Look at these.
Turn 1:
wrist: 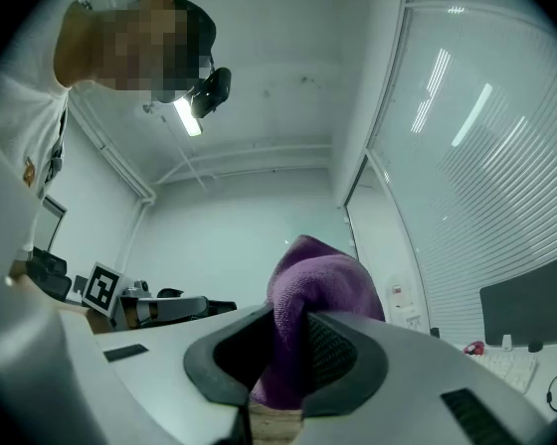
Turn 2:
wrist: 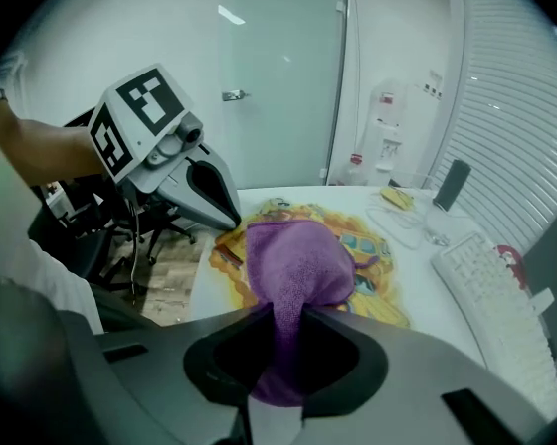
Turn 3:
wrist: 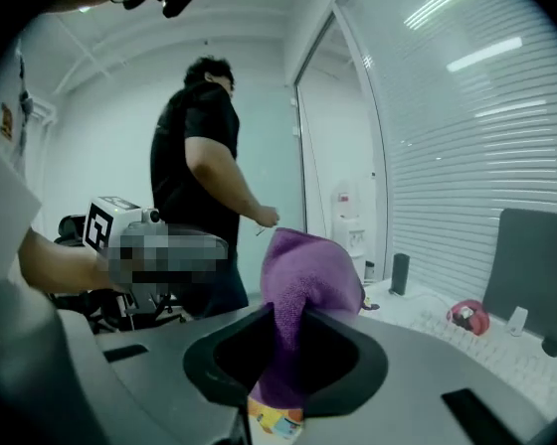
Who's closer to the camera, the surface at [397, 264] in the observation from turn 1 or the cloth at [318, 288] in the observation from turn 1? The cloth at [318, 288] in the observation from turn 1.
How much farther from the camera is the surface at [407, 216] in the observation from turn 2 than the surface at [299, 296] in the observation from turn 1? 0.4ft.
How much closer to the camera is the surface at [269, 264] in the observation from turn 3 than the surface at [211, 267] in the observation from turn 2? 0.1ft.
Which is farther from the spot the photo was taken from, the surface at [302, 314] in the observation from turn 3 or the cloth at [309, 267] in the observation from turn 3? The cloth at [309, 267] in the observation from turn 3.
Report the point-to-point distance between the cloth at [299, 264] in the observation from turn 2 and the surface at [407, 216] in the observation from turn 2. 0.8ft.
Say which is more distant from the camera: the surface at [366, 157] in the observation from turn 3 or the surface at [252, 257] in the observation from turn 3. The surface at [366, 157] in the observation from turn 3.
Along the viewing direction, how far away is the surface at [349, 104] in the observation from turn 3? 5.8ft.
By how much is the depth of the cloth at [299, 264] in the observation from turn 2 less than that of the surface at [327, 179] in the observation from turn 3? 5.4ft.
